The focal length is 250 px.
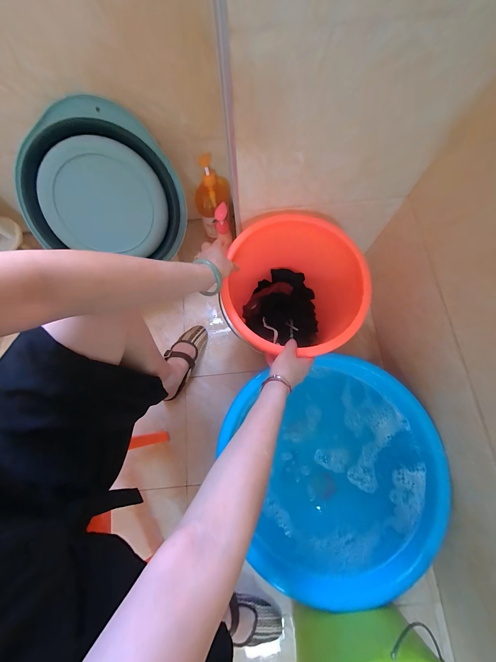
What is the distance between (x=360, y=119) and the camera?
1.411ft

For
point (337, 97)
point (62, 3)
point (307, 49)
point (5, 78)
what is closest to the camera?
point (307, 49)

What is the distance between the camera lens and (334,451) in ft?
1.93

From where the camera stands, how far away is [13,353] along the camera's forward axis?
1.100 ft

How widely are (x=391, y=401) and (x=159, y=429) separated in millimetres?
634

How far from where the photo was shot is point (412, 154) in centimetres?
49.8

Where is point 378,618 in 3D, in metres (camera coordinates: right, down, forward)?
(0.238, 0.523, 0.458)

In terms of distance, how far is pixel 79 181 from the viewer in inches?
21.66

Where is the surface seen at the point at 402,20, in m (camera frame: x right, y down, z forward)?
(0.196, -0.395, 0.319)

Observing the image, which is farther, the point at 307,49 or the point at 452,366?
the point at 452,366

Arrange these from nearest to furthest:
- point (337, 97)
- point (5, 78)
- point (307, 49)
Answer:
point (307, 49), point (337, 97), point (5, 78)

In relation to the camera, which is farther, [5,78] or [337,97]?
[5,78]

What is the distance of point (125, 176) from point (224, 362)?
0.55 meters

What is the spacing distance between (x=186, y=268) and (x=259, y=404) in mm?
237

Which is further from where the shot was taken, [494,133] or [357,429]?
[357,429]

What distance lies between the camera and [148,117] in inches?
23.32

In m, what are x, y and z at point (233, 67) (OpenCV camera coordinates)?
(-0.021, -0.370, 0.353)

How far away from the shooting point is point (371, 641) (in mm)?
406

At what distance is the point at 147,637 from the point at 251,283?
701 millimetres

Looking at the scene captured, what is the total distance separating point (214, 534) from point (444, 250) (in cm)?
62.5

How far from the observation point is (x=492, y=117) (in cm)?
39.3

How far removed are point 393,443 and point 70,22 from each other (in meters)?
1.07

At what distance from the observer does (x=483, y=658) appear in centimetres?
50.0
